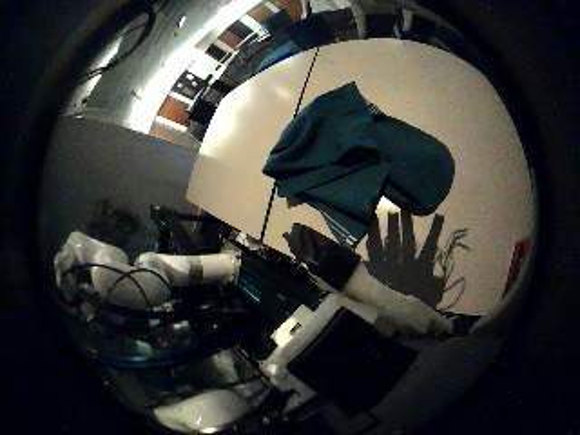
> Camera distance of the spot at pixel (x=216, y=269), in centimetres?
Its depth is about 40.6 centimetres.
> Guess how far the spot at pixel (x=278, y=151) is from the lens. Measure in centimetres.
27.1 centimetres.
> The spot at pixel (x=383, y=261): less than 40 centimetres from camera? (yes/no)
Yes.
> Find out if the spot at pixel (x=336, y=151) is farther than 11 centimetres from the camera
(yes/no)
Yes.
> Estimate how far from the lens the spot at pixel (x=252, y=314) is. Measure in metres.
That's 0.414 metres.
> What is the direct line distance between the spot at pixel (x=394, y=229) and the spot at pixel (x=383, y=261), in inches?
I'd say 2.2 inches.
